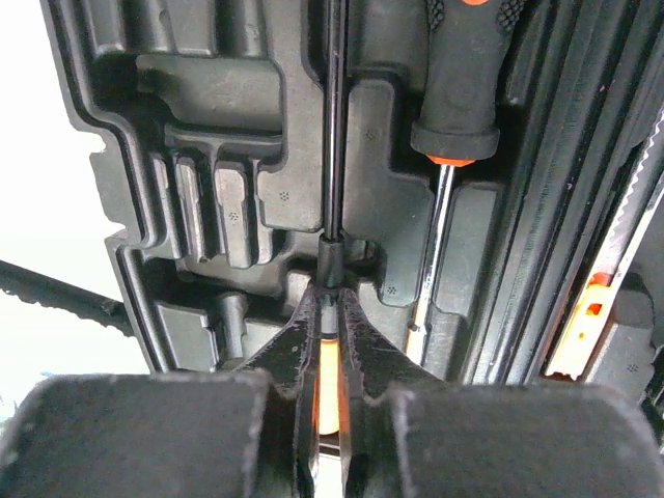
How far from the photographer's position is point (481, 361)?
0.148 meters

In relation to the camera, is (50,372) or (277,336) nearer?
(277,336)

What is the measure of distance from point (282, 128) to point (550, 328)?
0.111 m

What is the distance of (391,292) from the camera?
148 millimetres

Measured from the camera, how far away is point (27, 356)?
10.01 inches

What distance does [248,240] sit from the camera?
0.492ft

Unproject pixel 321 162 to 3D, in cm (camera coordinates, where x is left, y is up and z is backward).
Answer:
(0.5, 2.7, -12.8)

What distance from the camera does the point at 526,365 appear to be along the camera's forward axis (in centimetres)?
14.6

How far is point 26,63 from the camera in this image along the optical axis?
158 millimetres

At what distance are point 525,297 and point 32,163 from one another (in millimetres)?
212

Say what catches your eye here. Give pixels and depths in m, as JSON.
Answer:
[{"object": "case", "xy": [208, 114], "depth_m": 0.145}, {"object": "thin screwdriver", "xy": [333, 155], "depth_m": 0.124}]

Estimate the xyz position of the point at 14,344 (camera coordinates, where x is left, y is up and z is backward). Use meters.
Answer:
(0.202, -0.060, -0.251)

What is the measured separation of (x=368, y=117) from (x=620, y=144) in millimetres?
68

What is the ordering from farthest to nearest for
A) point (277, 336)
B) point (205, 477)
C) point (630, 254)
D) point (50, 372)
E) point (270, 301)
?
point (50, 372), point (270, 301), point (630, 254), point (277, 336), point (205, 477)

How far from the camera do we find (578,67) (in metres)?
0.100

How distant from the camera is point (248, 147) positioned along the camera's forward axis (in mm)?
140

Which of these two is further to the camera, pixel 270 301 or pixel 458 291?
pixel 270 301
